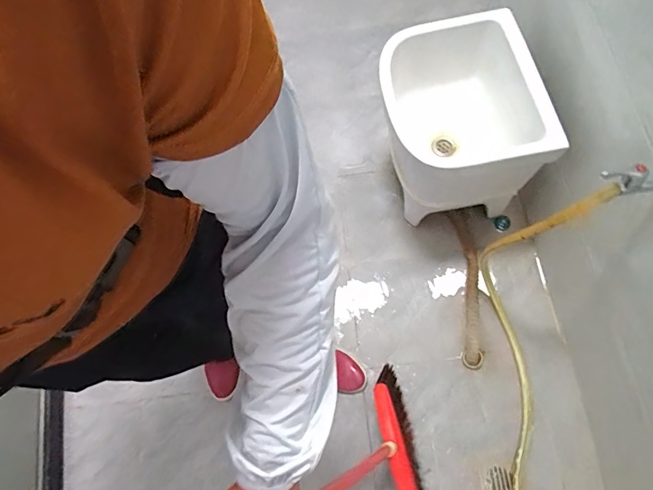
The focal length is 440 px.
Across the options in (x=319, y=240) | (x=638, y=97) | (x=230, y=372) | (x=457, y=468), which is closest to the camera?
(x=319, y=240)

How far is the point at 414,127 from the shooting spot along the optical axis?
1251 millimetres

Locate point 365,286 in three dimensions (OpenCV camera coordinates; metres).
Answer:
(0.116, 0.123, 1.283)

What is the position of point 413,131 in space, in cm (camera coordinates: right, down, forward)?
(25.6, -33.0, 125.2)

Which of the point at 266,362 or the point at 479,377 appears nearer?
the point at 266,362

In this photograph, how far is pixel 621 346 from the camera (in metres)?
1.061

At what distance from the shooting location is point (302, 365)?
0.341 metres

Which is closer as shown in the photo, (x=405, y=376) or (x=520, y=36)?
(x=520, y=36)

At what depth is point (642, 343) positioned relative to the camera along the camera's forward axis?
39.91 inches

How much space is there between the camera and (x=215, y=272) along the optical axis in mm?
718

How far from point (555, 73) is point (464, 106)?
0.289 m

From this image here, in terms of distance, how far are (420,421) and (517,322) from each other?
0.395 metres

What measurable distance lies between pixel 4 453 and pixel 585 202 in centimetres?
143.2

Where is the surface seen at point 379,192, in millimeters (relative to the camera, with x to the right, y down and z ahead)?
(170, -164, 1361)

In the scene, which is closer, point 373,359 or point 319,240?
point 319,240

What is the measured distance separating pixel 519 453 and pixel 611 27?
41.19 inches

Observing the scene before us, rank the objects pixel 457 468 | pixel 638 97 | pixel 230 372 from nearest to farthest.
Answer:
1. pixel 638 97
2. pixel 457 468
3. pixel 230 372

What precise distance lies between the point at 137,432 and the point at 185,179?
1169mm

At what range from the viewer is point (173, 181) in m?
0.253

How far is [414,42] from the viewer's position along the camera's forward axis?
1.223m

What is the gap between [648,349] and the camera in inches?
39.50

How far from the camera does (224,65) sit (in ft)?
0.629

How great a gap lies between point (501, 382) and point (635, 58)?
33.08 inches
